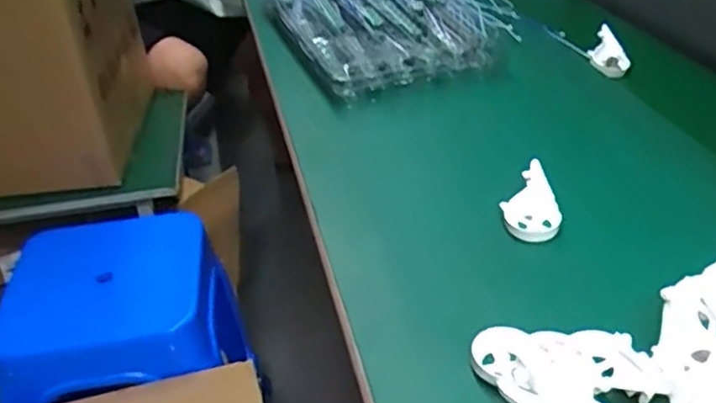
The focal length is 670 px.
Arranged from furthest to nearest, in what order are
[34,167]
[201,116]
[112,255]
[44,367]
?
1. [201,116]
2. [112,255]
3. [34,167]
4. [44,367]

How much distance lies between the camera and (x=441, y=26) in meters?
0.89

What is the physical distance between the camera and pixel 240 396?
0.86 m

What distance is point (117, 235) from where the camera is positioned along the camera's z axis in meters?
1.11

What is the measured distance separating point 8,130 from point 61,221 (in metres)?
0.27

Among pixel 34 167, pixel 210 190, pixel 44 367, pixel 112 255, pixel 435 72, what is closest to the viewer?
pixel 435 72

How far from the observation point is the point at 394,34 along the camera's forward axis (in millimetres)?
862

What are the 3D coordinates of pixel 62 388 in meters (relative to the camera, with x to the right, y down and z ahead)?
(-0.399, 0.252, 0.906)

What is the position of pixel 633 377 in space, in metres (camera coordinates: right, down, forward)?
(0.170, 0.109, 0.415)

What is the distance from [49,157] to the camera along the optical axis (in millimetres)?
992

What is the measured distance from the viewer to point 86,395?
910mm

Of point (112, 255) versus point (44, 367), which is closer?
point (44, 367)

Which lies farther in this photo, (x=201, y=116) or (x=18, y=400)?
(x=201, y=116)

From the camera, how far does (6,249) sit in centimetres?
116.3

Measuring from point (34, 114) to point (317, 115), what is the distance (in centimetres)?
36.2

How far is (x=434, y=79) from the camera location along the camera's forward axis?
0.80 meters

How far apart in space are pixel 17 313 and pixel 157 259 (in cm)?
34.4

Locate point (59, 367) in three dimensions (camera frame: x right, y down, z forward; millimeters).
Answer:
(-399, 221, 897)

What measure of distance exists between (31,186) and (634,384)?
947 mm

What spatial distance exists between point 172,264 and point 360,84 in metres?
0.57

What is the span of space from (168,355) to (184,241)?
26.2cm

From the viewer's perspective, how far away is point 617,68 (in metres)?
0.83

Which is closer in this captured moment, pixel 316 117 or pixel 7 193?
pixel 316 117
